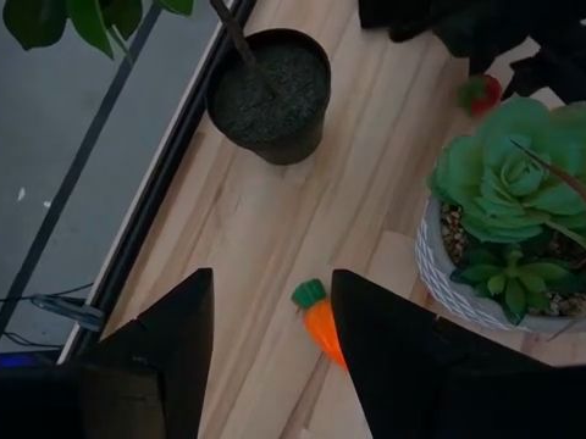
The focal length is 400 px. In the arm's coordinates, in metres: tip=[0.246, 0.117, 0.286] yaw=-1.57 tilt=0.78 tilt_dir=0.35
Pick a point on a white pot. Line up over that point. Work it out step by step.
White pot: pixel (469, 306)
Where the gripper would land: (353, 350)
Offset right in the picture ~ 0.083 m
Offset up in the picture ~ 0.019 m
Picture right, in the arm's axes = (cos(yaw), sin(yaw)) = (cos(-1.57), sin(-1.57)) = (0.001, -1.000)
Picture up, in the arm's axes = (-sin(yaw), cos(yaw)) = (1.000, 0.001)
Move = offset right * picture right + offset up * picture up = 0.083 * (0.001, -1.000) + 0.019 * (1.000, 0.001) = (0.019, -0.083) m
Goal = tip + move = (0.246, 0.117) + (0.019, -0.083) = (0.265, 0.034) m
Distance to move = sqrt(0.019**2 + (-0.083)**2) = 0.085 m
Already lined up (within 0.02 m)? 0.085 >= 0.02, so no
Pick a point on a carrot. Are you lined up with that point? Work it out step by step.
Carrot: pixel (308, 296)
Where the gripper would land: (353, 350)
Offset right in the picture ~ -0.035 m
Offset up in the picture ~ 0.047 m
Picture right, in the arm's axes = (cos(yaw), sin(yaw)) = (cos(-1.57), sin(-1.57)) = (0.001, -1.000)
Picture up, in the arm's axes = (-sin(yaw), cos(yaw)) = (1.000, 0.001)
Move = offset right * picture right + offset up * picture up = -0.035 * (0.001, -1.000) + 0.047 * (1.000, 0.001) = (0.047, 0.035) m
Goal = tip + move = (0.246, 0.117) + (0.047, 0.035) = (0.293, 0.152) m
Distance to move = sqrt(0.047**2 + 0.035**2) = 0.059 m
Lined up (within 0.02 m)? 0.059 >= 0.02, so no
